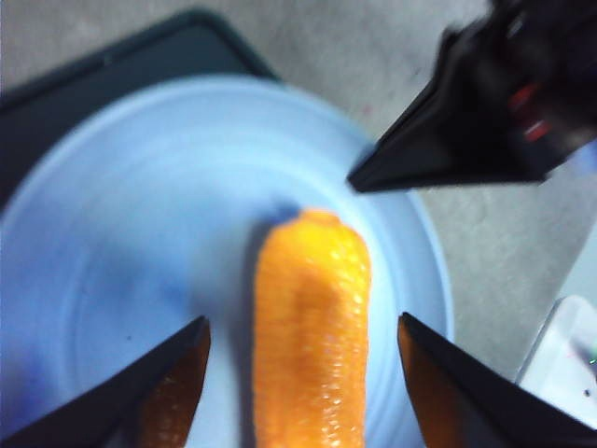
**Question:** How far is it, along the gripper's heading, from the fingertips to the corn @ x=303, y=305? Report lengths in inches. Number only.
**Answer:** 2.9

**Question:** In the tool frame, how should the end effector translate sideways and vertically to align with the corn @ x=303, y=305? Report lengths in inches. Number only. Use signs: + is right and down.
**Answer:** -0.1, 1.5

